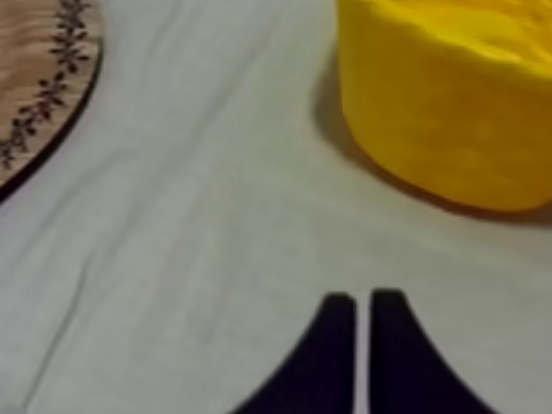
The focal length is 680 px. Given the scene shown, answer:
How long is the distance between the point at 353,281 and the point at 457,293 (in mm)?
51

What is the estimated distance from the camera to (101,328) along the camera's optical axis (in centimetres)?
28.1

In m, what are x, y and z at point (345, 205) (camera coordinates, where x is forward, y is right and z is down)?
(0.341, 0.035, -0.001)

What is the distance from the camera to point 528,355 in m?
0.297

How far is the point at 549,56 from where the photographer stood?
0.441 m

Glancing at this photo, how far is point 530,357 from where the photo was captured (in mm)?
296

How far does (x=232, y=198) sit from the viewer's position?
0.335 meters

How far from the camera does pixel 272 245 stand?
0.320 metres

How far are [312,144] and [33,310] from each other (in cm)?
17.3

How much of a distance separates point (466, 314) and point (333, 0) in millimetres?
252

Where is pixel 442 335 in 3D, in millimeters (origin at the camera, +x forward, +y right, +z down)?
(299, 75, 59)

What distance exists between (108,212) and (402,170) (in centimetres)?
15.1

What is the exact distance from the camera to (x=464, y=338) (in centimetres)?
30.0

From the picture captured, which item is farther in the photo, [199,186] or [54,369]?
[199,186]

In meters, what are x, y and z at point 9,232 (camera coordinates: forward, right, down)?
(0.304, -0.128, 0.013)

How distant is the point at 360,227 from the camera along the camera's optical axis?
0.334 metres

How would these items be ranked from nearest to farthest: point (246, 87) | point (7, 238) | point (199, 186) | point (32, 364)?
point (32, 364) → point (7, 238) → point (199, 186) → point (246, 87)

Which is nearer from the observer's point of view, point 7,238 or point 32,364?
point 32,364

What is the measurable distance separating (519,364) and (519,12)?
0.273 meters

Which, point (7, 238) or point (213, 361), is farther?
point (7, 238)

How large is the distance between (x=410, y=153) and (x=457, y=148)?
2.7cm

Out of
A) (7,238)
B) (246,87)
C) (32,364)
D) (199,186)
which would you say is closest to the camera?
(32,364)

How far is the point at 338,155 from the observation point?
363mm
